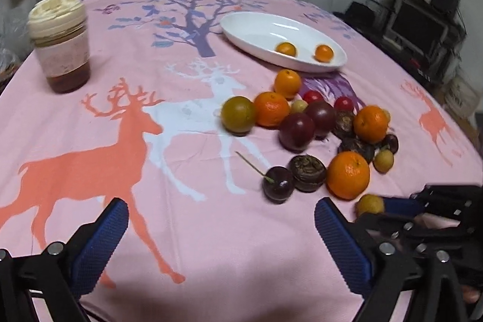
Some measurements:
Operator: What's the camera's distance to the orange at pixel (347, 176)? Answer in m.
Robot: 0.180 m
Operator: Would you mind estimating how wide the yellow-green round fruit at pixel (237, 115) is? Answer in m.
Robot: 0.035 m
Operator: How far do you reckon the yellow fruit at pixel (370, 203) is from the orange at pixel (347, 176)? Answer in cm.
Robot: 3.4 cm
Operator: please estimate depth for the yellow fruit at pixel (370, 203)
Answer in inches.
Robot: 6.5 in
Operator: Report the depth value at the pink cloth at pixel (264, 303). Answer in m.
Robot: 0.127 m
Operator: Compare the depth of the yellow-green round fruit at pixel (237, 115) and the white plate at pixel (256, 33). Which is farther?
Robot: the white plate
